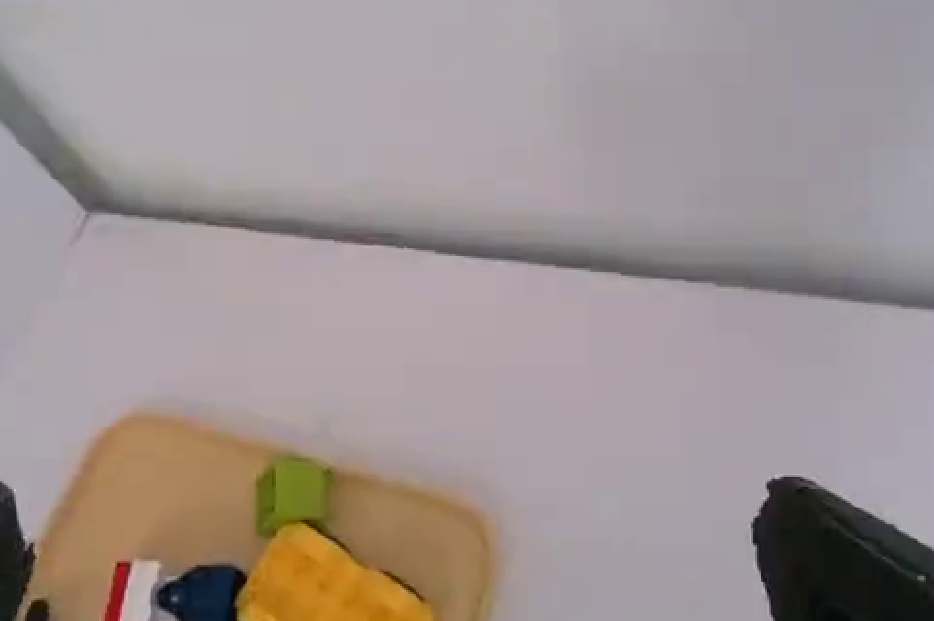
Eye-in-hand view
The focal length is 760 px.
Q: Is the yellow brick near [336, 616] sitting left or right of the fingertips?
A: Left.
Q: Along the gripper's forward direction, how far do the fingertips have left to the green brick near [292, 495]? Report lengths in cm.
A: 24.4 cm.
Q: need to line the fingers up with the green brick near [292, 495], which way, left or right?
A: Left.
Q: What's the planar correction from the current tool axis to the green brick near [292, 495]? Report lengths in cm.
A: 5.4 cm left; 23.3 cm down.
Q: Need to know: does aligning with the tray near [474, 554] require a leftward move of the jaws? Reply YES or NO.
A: NO.
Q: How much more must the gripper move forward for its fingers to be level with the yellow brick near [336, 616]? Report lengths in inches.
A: 7.2 in.
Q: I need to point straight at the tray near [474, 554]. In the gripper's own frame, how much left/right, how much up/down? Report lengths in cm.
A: 4.3 cm right; 24.0 cm down.
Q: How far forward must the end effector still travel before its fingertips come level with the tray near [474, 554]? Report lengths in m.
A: 0.210 m.
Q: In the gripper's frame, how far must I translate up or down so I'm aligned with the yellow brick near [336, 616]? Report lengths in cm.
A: 25.2 cm down.
